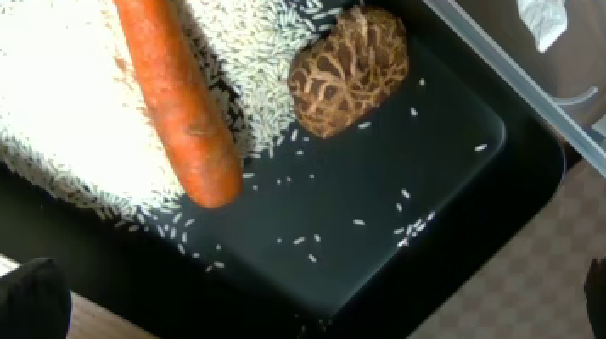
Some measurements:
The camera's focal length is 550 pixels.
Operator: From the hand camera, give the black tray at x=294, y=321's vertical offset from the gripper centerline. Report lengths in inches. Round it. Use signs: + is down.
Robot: 7
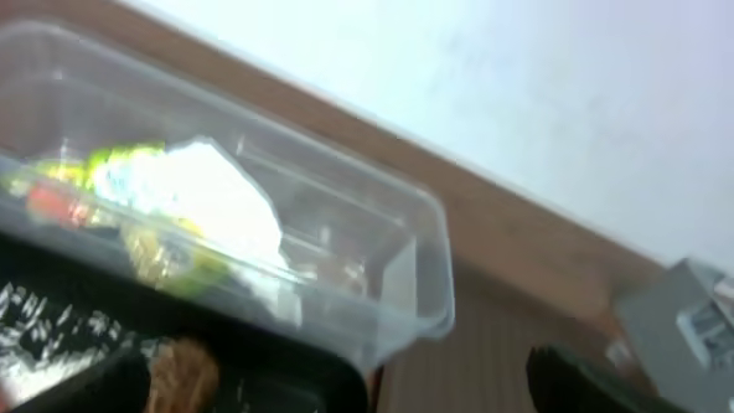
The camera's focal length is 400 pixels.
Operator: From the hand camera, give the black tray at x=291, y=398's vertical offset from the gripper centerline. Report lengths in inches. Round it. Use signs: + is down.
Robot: 6
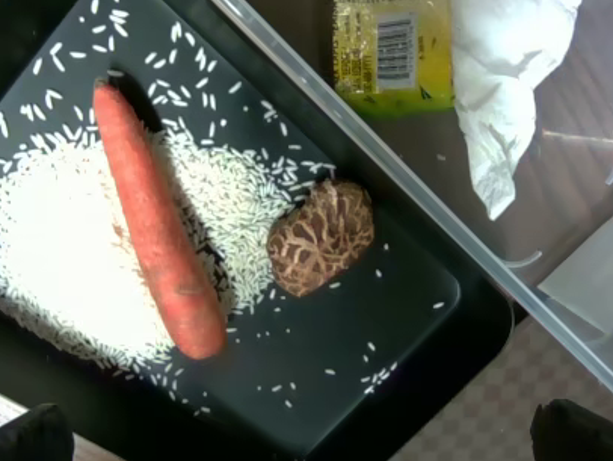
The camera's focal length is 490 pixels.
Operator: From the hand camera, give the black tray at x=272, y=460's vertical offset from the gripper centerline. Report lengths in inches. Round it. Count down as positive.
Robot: 7
